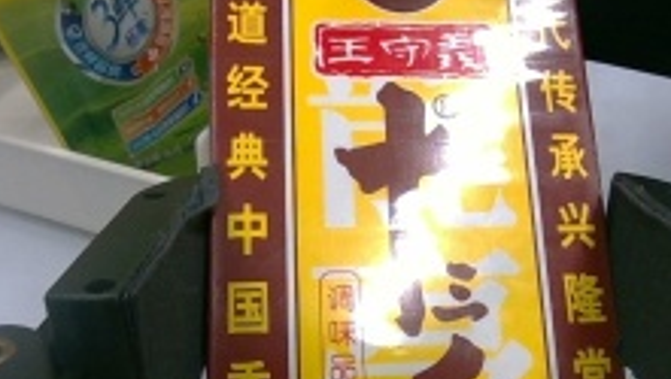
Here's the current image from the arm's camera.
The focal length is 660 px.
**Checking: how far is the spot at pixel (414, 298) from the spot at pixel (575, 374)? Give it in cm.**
2.3 cm

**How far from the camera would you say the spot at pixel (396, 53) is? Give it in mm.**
95 mm

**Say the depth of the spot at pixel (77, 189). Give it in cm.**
24.1 cm

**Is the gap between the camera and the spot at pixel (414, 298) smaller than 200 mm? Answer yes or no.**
Yes

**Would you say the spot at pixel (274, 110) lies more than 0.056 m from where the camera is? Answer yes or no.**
Yes

